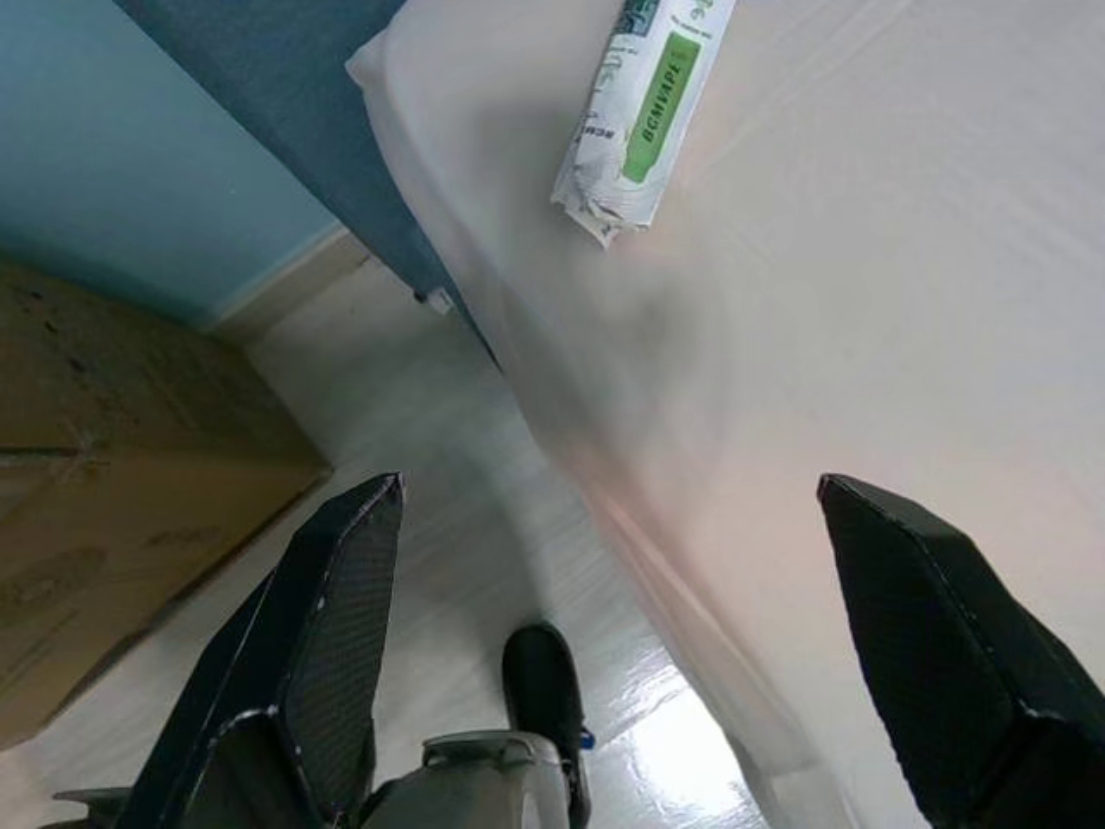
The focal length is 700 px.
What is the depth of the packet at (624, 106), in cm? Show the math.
True size ~ 4.6 cm
Edge pixels: (589, 93), (686, 130)
Size in the image = sqrt((686 - 589)**2 + (130 - 93)**2) = 104 px
Distance = focal length * true size / size in the image = 700 * 4.6 / 104 = 31.0 cm
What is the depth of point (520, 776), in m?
0.338
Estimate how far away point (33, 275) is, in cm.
52.1
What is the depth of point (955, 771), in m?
0.074
